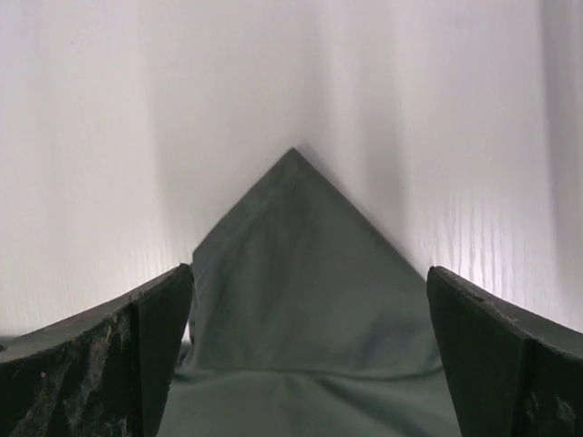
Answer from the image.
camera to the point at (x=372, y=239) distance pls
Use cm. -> 23.8 cm
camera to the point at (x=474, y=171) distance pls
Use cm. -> 22.3 cm
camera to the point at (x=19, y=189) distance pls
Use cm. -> 29.1 cm
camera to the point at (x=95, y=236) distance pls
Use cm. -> 28.0 cm
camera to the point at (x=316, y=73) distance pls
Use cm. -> 24.0 cm
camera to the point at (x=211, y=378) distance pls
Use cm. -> 26.6 cm
